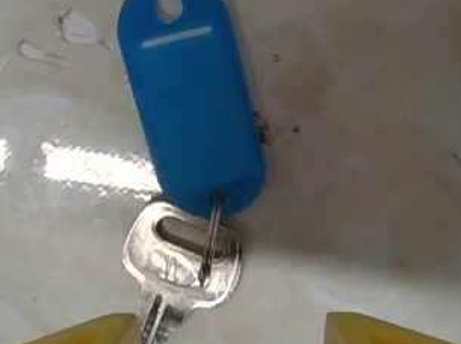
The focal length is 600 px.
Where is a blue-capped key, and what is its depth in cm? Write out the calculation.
Position in the image: (177, 35)
Opposite edges: (139, 111), (245, 83)
Apparent size = sqrt((245 - 139)^2 + (111 - 83)^2) = 110 px
Real size ≈ 2.2 cm
Depth = focal length * real size / apparent size = 600 * 2.2 / 110 = 12.0 cm
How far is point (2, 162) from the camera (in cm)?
12.7
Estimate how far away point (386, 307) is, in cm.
12.2
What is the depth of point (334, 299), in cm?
12.4
